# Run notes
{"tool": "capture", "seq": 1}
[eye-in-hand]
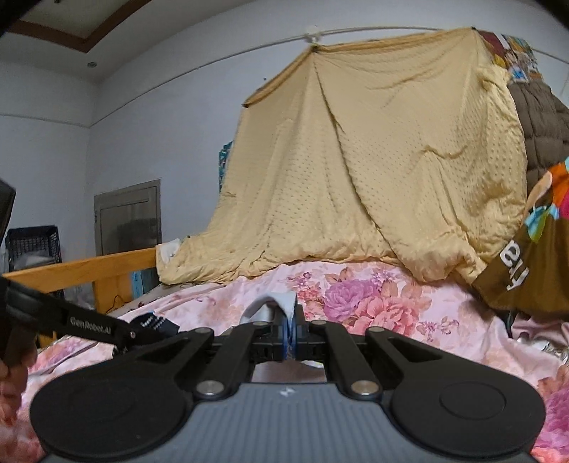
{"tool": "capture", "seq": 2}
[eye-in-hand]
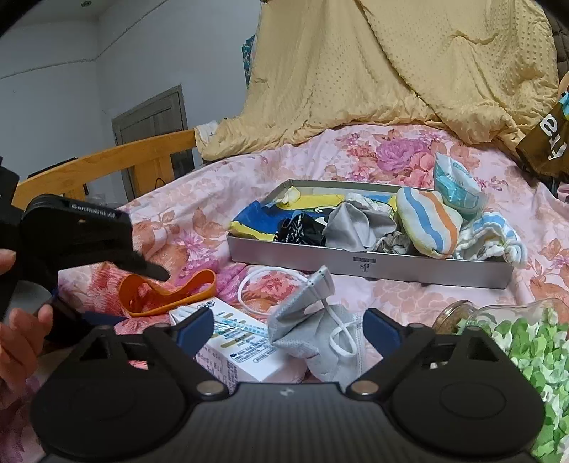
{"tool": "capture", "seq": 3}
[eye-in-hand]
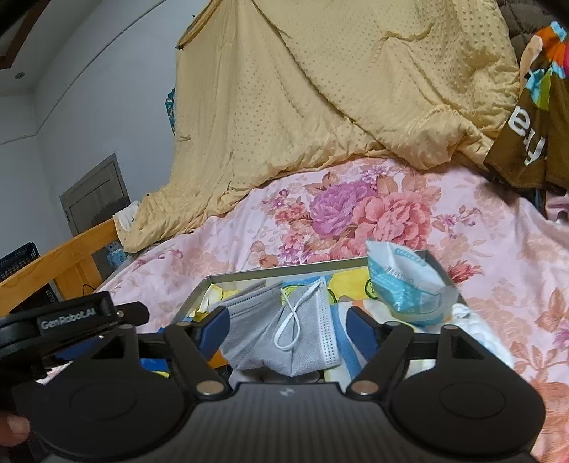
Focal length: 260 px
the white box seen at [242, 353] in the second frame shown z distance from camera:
167 mm
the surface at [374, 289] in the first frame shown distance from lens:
597 mm
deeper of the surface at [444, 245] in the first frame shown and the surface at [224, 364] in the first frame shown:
the surface at [444, 245] in the first frame shown
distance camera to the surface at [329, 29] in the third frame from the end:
1050 mm
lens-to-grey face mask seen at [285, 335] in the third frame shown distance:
195 mm
